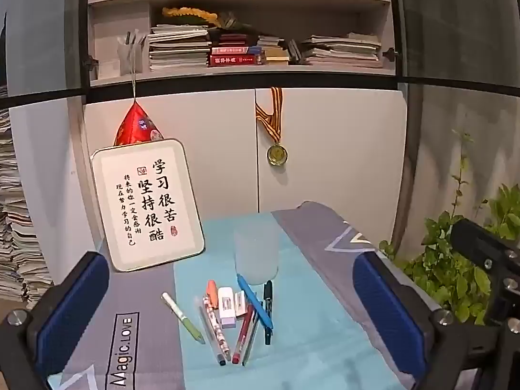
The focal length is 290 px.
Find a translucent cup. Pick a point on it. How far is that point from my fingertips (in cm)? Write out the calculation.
Where the fingertips would meet: at (233, 246), depth ≈ 13.1 cm
Translucent cup: at (255, 237), depth ≈ 45.7 cm
Ahead = object depth − fingertip depth = 45.7 − 13.1 = 32.6 cm
Right of the fingertips ≈ 3.5 cm
Down from the fingertips ≈ 7.1 cm
Total distance = √(ahead² + right² + down²) = √(32.6² + 3.5² + 7.1²) = 33.5 cm
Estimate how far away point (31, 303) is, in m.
0.991
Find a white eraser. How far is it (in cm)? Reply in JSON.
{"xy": [226, 299], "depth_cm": 42.0}
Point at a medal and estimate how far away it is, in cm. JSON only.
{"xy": [276, 153], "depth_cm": 86.5}
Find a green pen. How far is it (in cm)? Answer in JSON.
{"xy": [189, 325], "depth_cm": 38.3}
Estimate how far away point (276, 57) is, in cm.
87.6
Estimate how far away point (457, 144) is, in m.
0.719
